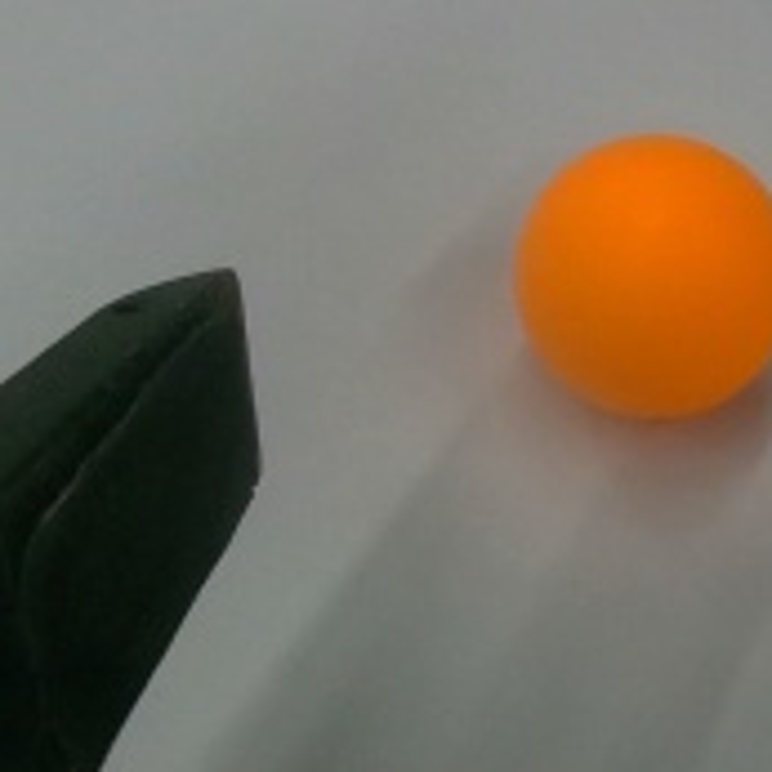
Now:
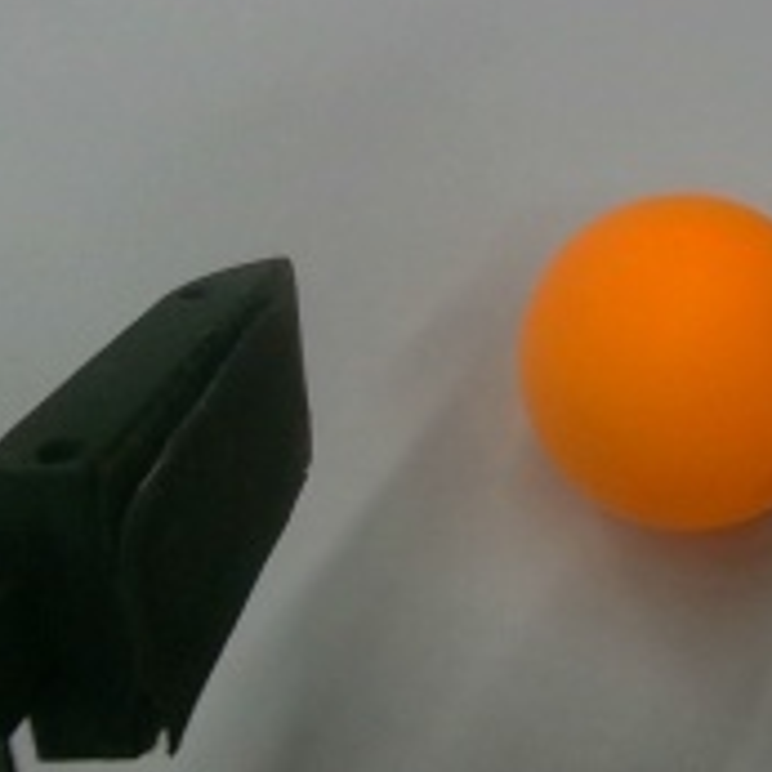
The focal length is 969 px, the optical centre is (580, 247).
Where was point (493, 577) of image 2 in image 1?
[492, 467]
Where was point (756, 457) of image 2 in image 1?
[715, 355]
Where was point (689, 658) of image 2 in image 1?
[659, 534]
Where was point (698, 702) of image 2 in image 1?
[666, 569]
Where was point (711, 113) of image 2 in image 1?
[690, 82]
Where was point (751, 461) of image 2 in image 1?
[711, 359]
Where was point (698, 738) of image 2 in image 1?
[665, 597]
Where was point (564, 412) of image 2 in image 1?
[555, 319]
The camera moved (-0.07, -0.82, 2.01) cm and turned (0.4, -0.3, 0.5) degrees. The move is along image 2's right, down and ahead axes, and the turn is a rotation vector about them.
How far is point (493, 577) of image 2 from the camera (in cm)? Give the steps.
Same point in image 1: (492, 467)
Lens distortion: small
With the camera's turn undone = (492, 467) rotated by (-0.4, 0.3, -0.5) degrees = (499, 475)
Shift in y = 475 - 577 = -102 px
Pixels from centre = 475 - 247 = 228 px
Depth = (focal length * move down - pixels from centre * move ahead) / shift = (969 * (-0.82) - 228 * 2.01) / (-102) = (-794.58 - 458.28) / (-102) = -1252.86 / (-102) = 12.3 cm
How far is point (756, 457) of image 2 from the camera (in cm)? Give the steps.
Same point in image 1: (715, 355)
Lens distortion: small
With the camera's turn undone = (715, 355) rotated by (-0.4, 0.3, -0.5) degrees = (721, 361)
Shift in y = 361 - 457 = -96 px
Pixels from centre = 361 - 247 = 114 px
Depth = (focal length * move down - pixels from centre * move ahead) / shift = (969 * (-0.82) - 114 * 2.01) / (-96) = (-794.58 - 229.14) / (-96) = -1023.72 / (-96) = 10.7 cm
